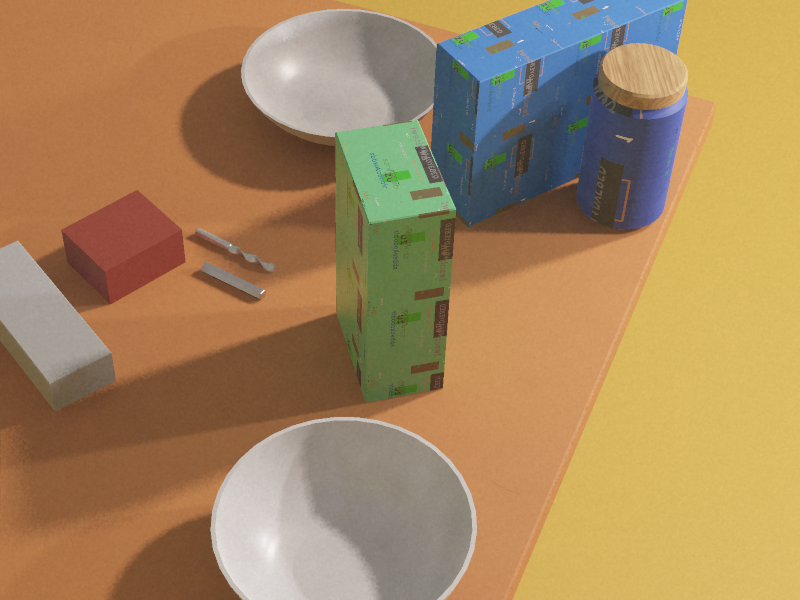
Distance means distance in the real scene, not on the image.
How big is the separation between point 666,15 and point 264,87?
356 mm

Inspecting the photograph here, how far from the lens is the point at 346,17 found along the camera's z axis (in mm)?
1360

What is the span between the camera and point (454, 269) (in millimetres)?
1196

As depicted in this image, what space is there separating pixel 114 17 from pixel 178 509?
580 millimetres

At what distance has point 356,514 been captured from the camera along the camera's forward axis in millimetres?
1023

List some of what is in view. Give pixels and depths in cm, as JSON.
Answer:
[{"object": "block", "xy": [123, 246], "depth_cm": 115.2}]

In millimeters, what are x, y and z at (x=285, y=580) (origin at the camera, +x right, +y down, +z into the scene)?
(-76, 186, 985)

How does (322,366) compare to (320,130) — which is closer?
(322,366)

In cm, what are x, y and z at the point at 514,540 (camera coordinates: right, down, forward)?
(7.8, 16.5, 101.8)

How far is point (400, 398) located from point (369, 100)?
13.54 inches

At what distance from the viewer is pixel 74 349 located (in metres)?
1.083

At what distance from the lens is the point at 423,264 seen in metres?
1.006

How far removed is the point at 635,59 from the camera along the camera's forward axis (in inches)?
45.61

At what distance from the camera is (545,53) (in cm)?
114.6

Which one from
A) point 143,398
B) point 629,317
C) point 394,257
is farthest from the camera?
point 629,317

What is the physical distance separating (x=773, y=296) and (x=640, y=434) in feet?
1.135

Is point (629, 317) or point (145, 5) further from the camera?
point (145, 5)

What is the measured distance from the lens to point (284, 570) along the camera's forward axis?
3.249 ft
